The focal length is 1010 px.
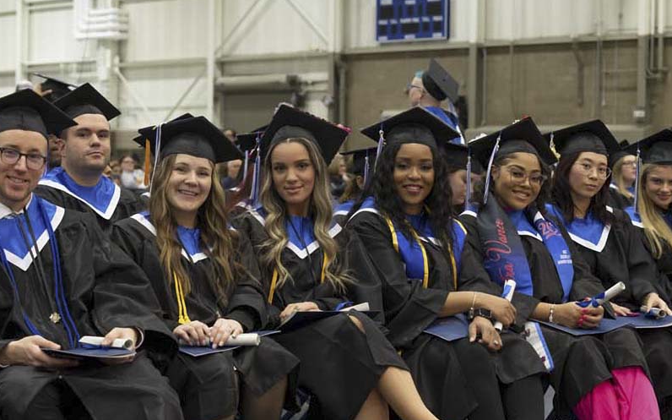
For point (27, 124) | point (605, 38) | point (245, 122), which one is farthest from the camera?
point (245, 122)

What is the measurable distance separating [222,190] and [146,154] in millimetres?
463

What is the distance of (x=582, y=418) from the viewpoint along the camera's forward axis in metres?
3.89

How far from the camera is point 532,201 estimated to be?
447 cm

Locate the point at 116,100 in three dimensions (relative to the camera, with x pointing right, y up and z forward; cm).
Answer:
(-370, 184, 1694)

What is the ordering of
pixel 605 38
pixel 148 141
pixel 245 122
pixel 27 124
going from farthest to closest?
pixel 245 122 > pixel 605 38 > pixel 148 141 > pixel 27 124

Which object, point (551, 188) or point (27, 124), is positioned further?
point (551, 188)

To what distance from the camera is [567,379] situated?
12.7ft

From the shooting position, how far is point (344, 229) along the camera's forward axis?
423 cm

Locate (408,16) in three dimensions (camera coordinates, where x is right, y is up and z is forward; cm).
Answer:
(104, 278, 1452)

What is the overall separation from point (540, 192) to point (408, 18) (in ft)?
33.8

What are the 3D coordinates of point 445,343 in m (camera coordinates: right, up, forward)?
(0.41, -0.51, 3.80)

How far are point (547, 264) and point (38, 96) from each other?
2235 mm

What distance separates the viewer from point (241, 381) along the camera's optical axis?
137 inches

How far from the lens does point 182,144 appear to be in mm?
3914

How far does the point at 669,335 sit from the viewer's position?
13.6 feet

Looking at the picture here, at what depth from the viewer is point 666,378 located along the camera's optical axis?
4058 millimetres

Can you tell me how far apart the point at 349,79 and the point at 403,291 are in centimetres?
1133

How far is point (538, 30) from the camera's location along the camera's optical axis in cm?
1383

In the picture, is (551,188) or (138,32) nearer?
(551,188)

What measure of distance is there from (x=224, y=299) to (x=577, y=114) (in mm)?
10628

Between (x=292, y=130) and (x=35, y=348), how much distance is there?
1603 mm

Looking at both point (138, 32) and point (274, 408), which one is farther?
point (138, 32)
